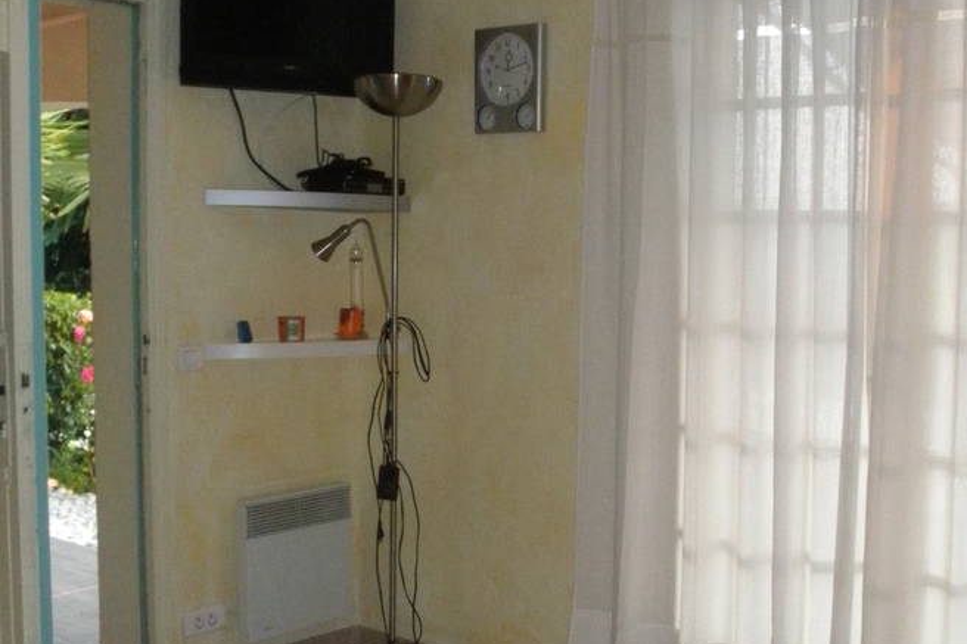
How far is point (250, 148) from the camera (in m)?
3.833
